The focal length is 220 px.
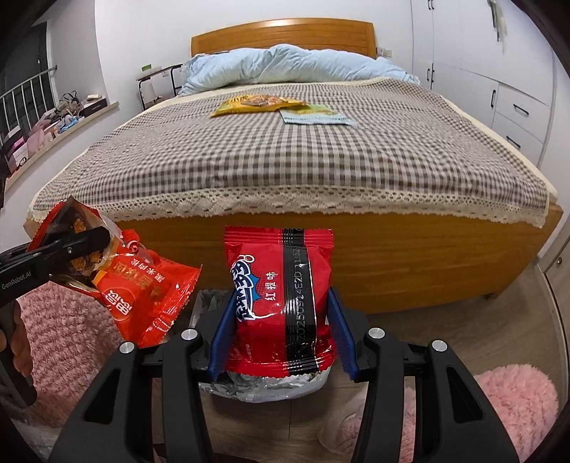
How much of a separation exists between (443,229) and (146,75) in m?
2.447

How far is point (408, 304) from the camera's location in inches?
18.11

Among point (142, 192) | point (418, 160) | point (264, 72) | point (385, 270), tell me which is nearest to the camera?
point (418, 160)

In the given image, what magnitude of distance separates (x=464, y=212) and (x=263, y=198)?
0.947 feet

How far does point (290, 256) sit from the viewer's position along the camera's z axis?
123 mm

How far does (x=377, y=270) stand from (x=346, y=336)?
0.311 metres

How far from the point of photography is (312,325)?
95mm

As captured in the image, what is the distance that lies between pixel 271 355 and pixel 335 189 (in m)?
0.203

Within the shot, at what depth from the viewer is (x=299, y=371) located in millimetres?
95

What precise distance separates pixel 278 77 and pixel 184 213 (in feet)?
3.372

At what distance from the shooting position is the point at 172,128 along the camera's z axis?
403 mm

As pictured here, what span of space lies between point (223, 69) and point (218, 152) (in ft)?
3.914

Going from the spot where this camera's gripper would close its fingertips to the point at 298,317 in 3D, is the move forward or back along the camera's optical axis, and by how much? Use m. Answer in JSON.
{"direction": "back", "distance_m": 0.032}

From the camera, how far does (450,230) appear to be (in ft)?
0.881

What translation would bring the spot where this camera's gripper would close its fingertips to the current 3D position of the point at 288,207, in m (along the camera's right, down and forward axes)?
(0.005, -0.070, 0.135)

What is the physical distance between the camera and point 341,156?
0.247 m

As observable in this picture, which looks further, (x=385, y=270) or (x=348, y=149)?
(x=385, y=270)

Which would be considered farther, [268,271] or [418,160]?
[418,160]

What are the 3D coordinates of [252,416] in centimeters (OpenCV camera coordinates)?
(-7.4, 43.3, 39.2)

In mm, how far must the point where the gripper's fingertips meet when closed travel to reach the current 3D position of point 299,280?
23

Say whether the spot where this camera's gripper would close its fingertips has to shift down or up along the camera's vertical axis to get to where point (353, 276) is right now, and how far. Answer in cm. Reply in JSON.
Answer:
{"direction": "down", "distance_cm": 3.4}

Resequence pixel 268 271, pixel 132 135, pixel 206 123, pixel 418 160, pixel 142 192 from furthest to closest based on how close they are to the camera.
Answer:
pixel 132 135
pixel 206 123
pixel 142 192
pixel 418 160
pixel 268 271

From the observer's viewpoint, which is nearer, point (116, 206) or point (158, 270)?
point (158, 270)

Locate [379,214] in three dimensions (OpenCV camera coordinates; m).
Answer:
(0.122, -0.028, 0.260)

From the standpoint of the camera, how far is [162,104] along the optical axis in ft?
3.580

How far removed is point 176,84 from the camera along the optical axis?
1.495 m

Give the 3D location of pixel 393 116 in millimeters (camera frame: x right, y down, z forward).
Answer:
(252, -275, 406)
